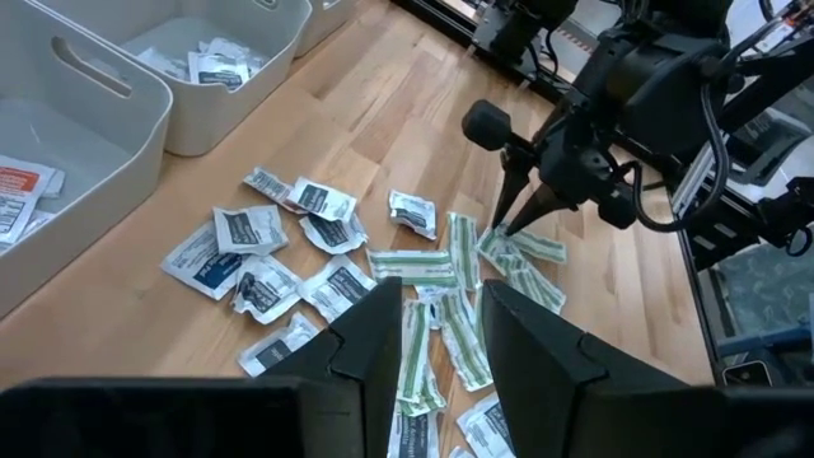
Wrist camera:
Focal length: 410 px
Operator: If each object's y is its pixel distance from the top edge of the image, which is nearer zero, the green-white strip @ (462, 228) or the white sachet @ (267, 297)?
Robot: the green-white strip
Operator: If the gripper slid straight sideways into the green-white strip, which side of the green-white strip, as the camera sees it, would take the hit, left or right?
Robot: left
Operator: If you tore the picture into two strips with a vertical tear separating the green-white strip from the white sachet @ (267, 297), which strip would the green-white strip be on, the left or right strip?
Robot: right
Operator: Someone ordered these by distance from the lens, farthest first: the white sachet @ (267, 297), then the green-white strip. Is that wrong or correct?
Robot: wrong
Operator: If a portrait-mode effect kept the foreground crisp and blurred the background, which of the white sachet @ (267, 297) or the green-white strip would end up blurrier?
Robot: the green-white strip
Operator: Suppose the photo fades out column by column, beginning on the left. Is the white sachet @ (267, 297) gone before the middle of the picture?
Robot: yes
